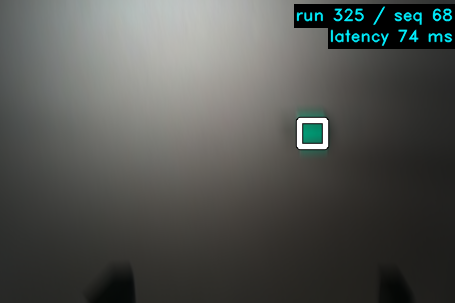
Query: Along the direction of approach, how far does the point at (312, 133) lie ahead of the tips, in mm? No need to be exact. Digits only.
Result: 348
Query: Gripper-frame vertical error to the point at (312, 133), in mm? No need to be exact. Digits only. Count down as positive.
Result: -43
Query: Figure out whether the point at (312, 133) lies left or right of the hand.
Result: right
